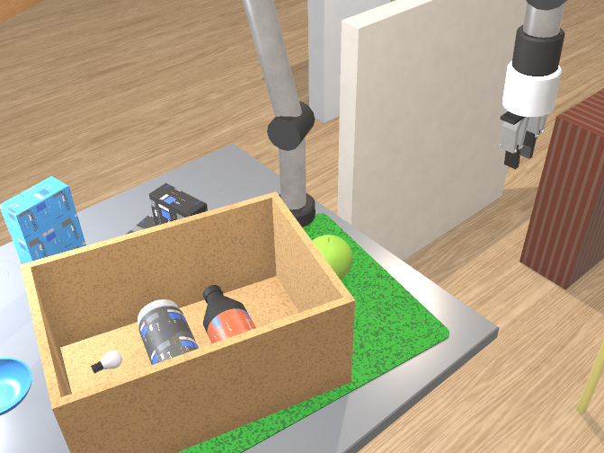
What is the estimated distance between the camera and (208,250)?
1057 millimetres

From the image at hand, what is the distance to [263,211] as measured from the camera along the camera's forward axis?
3.473ft

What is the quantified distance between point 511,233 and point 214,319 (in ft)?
6.180

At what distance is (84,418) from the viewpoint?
0.791 m

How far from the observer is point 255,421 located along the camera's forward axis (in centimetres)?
94.0

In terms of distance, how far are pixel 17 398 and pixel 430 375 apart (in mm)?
593

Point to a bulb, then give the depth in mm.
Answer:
(108, 361), 994 mm

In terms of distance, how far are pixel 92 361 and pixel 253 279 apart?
0.929 ft

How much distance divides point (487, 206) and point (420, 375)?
1.881 meters

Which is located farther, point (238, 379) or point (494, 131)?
point (494, 131)

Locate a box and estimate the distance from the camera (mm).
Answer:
(43, 221), 1063 mm

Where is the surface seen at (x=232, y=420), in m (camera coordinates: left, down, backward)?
(0.093, 0.260, -0.916)

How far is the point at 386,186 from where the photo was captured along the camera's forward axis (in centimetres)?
219.5

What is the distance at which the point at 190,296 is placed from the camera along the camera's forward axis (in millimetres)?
1098

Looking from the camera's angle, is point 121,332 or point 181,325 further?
point 121,332

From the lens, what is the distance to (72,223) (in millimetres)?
1111

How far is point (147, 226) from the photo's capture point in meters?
1.215

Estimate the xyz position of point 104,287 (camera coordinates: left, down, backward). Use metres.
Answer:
(0.291, 0.090, -1.012)

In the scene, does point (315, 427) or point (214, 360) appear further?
point (315, 427)
